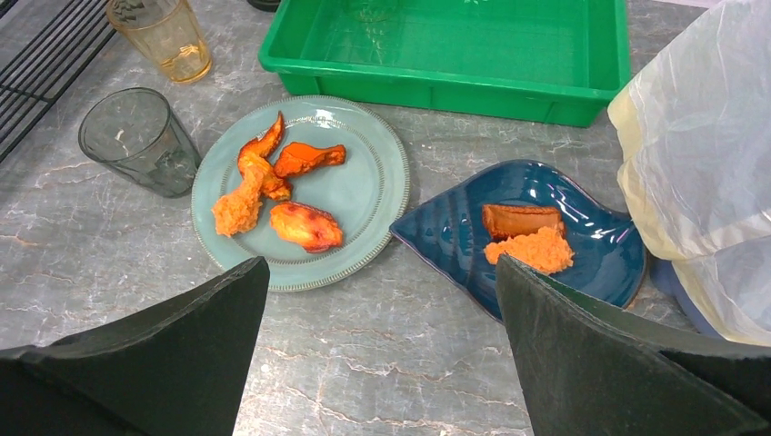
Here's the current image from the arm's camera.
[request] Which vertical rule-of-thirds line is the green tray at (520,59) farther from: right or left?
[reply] left
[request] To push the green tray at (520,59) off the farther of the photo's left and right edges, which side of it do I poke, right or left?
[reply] right
